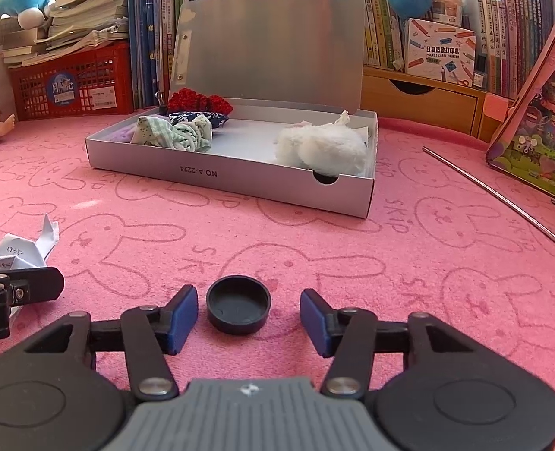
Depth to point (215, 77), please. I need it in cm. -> about 47.5 cm
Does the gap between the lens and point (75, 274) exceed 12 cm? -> yep
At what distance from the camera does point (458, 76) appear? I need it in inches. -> about 16.4 in
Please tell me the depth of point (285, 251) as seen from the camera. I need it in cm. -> about 21.3 cm
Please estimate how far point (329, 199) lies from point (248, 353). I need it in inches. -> about 5.5 in
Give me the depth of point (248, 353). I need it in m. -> about 0.146 m
